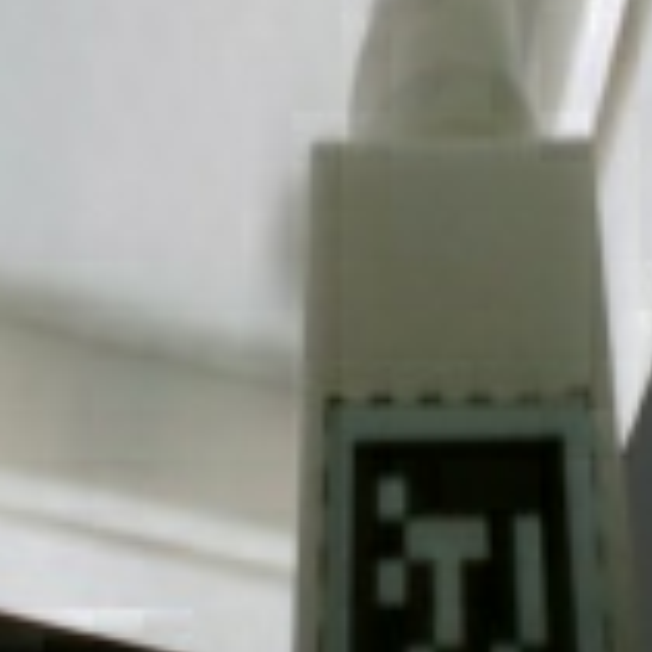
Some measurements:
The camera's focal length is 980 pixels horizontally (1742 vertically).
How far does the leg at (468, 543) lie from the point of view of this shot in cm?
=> 8.1 cm.
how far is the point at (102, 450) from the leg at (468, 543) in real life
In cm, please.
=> 15.4 cm.
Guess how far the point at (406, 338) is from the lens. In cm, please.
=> 8.8 cm.
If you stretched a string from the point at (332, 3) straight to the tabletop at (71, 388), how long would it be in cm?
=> 8.0 cm.
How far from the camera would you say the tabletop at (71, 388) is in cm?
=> 22.8 cm.
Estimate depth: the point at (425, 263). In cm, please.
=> 9.0 cm.
